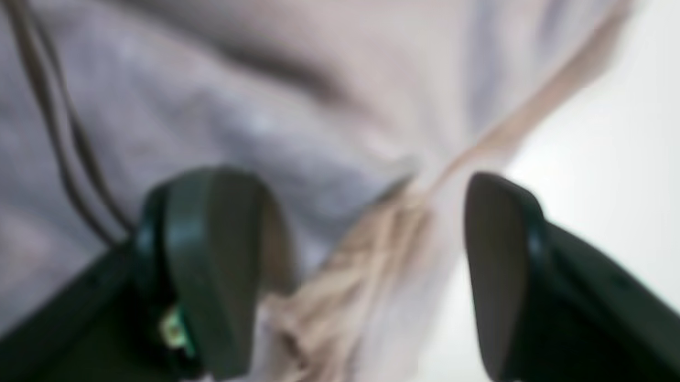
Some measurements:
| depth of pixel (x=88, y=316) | 7.0 cm |
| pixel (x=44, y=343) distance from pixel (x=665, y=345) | 8.0 cm |
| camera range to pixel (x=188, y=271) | 8.2 cm |
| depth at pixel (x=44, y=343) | 6.6 cm |
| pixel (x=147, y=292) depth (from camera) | 8.1 cm |
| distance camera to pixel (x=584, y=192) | 17.9 cm |
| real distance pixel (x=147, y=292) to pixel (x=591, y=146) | 15.5 cm |
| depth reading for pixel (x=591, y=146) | 17.5 cm |
